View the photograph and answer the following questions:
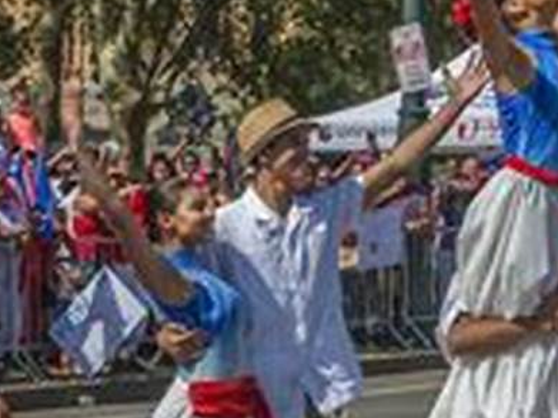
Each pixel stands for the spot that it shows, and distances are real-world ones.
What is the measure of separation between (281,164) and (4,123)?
15.9 meters

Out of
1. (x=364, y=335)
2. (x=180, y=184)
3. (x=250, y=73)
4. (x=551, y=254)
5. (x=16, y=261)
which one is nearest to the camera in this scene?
(x=551, y=254)

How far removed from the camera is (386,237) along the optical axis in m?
27.5

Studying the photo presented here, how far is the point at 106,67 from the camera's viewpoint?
173ft

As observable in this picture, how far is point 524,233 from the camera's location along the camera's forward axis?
8686 millimetres

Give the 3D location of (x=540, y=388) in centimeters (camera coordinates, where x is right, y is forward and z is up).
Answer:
(72, 867, -50)

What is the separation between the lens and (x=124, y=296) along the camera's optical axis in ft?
39.6

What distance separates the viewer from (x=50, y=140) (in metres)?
39.4

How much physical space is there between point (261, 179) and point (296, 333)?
1.66 feet

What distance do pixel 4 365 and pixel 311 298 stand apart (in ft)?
47.1

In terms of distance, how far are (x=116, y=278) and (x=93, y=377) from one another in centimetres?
1238

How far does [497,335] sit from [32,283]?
15.7 m

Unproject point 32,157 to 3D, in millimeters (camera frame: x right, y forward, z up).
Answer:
(-1964, 24898, 409)

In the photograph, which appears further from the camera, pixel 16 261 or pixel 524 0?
pixel 16 261

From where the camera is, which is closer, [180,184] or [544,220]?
[544,220]

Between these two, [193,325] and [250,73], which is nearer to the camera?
[193,325]

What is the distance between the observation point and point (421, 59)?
28005 mm

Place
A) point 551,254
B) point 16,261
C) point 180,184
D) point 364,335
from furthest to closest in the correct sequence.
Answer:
point 364,335
point 16,261
point 180,184
point 551,254

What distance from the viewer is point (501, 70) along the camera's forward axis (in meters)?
8.54

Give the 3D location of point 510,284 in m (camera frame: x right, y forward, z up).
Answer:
(0.64, 8.65, -0.21)

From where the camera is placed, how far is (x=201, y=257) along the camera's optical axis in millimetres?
9914

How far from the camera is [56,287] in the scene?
24.4 m

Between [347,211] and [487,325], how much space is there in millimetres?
1502
